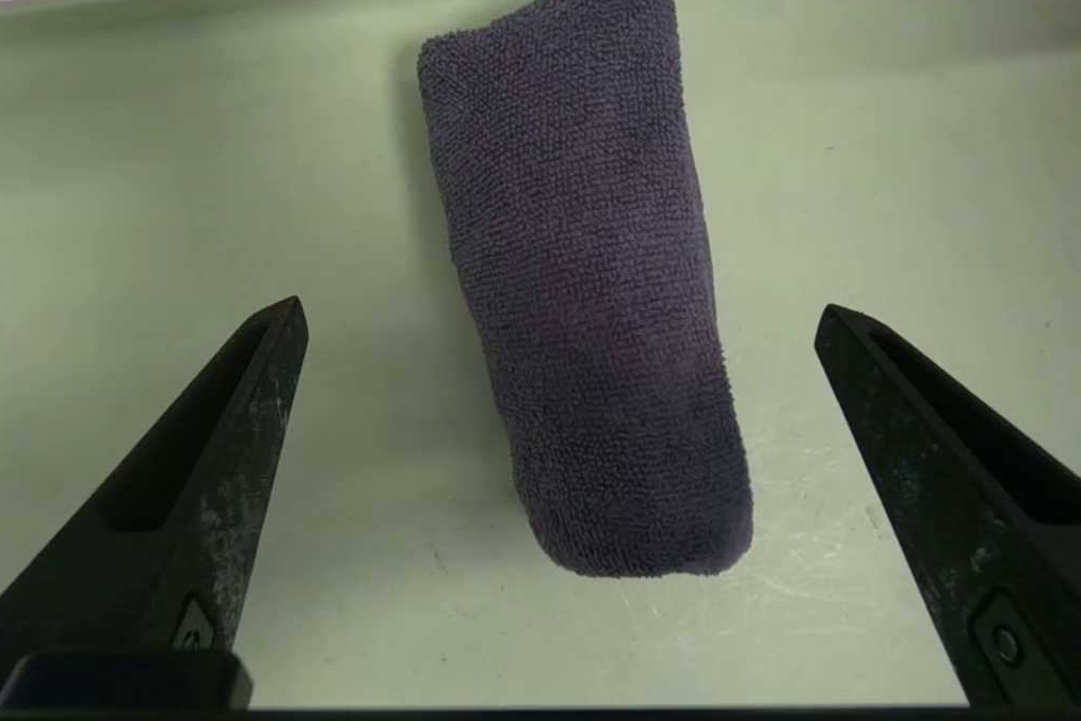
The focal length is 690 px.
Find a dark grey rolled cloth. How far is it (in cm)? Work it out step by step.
Pixel: (587, 272)
Endpoints: (466, 301), (711, 262)
Apparent size = sqrt((711 - 466)^2 + (301 - 262)^2) = 248 px
Real size: about 5.0 cm
Distance = focal length * real size / apparent size = 690 * 5.0 / 248 = 13.9 cm
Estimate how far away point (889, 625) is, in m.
0.18
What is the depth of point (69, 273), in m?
0.17
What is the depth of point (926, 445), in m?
0.09
